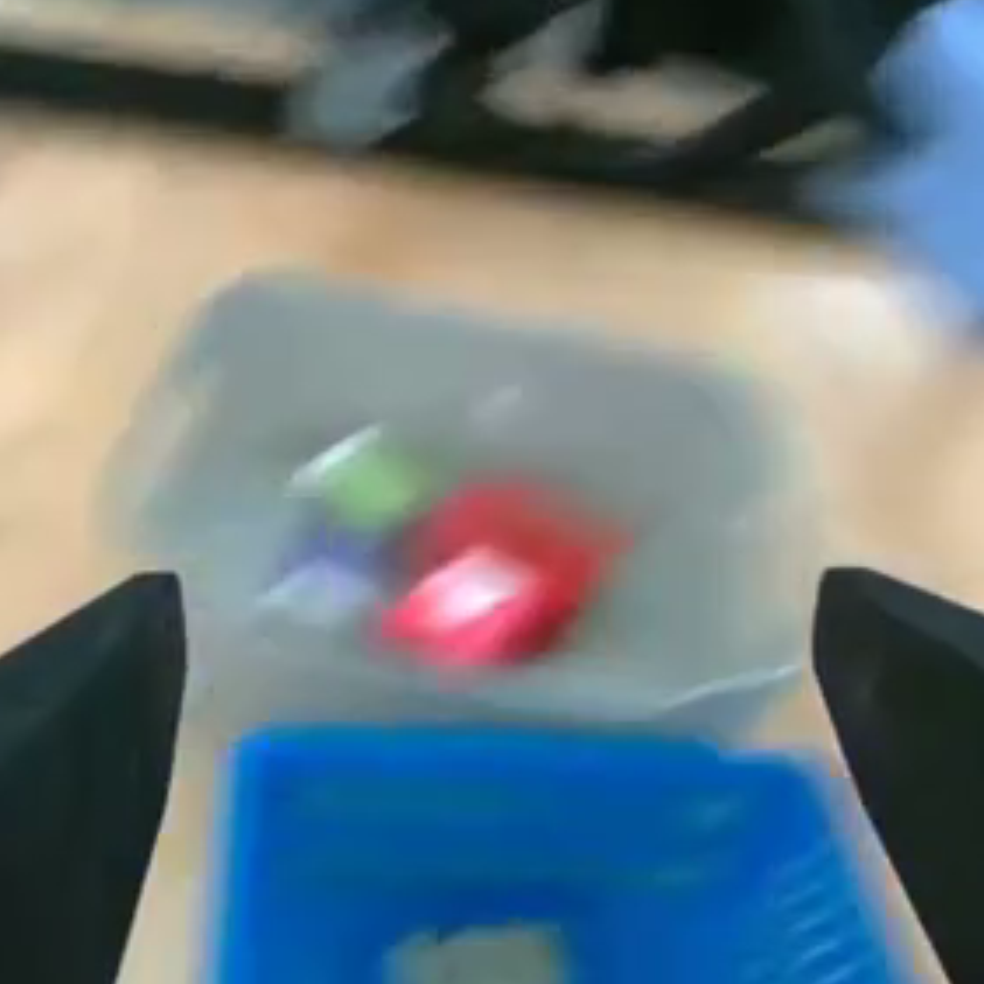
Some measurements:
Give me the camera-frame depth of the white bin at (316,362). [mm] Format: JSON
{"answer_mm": 390}
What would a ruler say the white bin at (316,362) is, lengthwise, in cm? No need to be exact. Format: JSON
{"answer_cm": 21}
